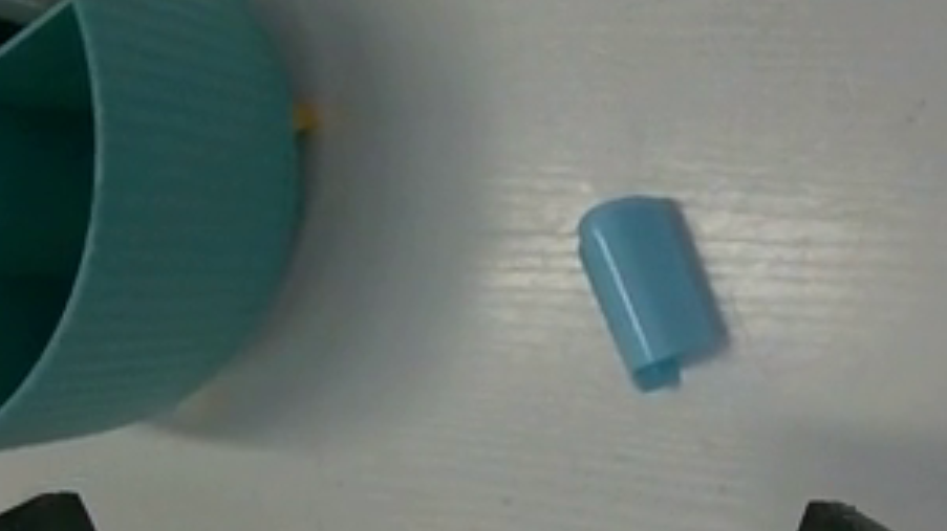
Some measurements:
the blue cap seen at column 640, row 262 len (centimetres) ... 4
